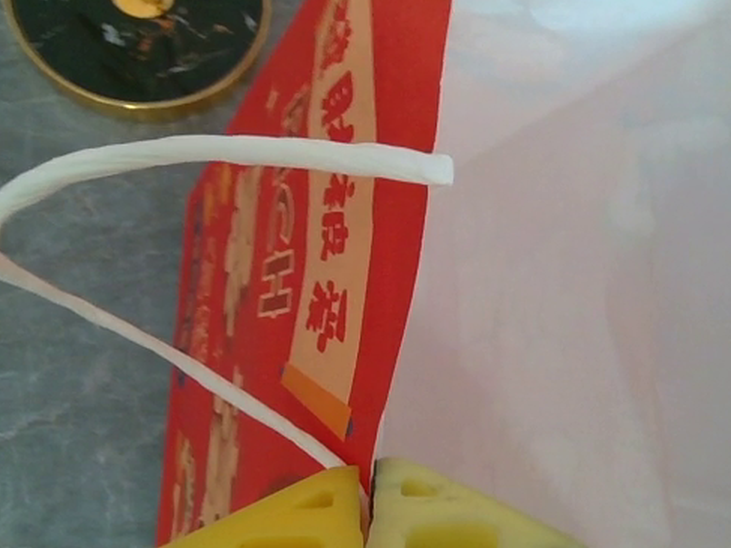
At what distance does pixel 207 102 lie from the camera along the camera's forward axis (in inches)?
14.65

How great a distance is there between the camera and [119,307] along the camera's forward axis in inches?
13.61

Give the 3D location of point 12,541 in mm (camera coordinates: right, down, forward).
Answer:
(-187, 141, 311)

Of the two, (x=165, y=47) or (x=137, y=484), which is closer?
(x=137, y=484)

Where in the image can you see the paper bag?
[601, 255]

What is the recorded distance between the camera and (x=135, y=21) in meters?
0.36

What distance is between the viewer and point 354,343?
10.2 cm

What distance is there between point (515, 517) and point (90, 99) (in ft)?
1.18

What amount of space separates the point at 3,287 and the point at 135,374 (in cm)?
8.9

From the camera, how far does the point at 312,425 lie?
0.11 meters

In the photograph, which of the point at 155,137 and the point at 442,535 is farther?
the point at 155,137

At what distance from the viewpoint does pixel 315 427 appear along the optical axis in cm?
11.0

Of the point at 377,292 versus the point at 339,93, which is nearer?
the point at 377,292

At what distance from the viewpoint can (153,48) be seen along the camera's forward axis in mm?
361

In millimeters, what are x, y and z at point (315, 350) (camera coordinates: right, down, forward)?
(-10, 15, 116)

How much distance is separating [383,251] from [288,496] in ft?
0.13

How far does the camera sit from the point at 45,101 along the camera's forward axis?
1.178 ft

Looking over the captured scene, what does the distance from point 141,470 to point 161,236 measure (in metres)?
0.14
